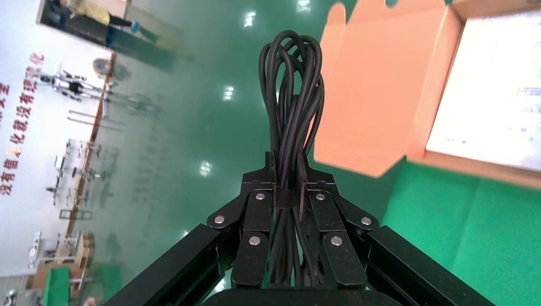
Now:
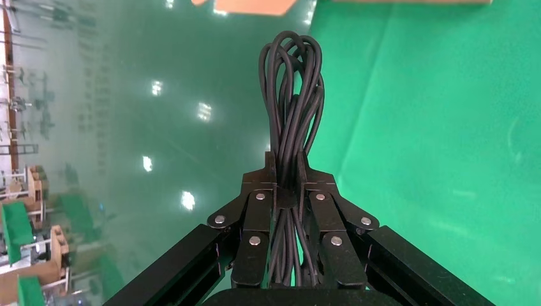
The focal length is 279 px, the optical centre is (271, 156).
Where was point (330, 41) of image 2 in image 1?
[418, 197]
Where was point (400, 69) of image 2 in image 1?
[492, 237]
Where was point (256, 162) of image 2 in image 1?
hidden
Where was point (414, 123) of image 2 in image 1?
[514, 293]
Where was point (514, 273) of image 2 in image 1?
out of view
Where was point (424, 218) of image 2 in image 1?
out of view
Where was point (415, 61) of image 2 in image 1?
[507, 233]
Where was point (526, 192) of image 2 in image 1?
out of view
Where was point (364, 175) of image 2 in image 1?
out of view
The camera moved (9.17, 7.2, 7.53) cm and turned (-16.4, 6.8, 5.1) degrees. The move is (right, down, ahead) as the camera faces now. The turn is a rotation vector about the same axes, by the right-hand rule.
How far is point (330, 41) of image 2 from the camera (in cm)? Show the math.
In image 1: (418, 197)
Lens distortion: small
Without the rotation = (418, 197) rotated by (16.4, -6.8, -5.1) degrees = (378, 105)
Parallax in y = 105 - 41 = 64 px
Pixels from centre = 105 - 156 = -51 px
Depth = (focal length * move down - pixels from centre * move ahead) / parallax = (279 * 7.2 - (-51) * 7.53) / 64 = (2008.8 - (-384.03)) / 64 = 2392.83 / 64 = 37.4 cm
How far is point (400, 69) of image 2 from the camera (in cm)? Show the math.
In image 1: (492, 237)
Lens distortion: small
Without the rotation = (492, 237) rotated by (16.4, -6.8, -5.1) degrees = (439, 136)
Parallax in y = 136 - 69 = 67 px
Pixels from centre = 136 - 156 = -20 px
Depth = (focal length * move down - pixels from centre * move ahead) / parallax = (279 * 7.2 - (-20) * 7.53) / 67 = (2008.8 - (-150.6)) / 67 = 2159.4 / 67 = 32.2 cm
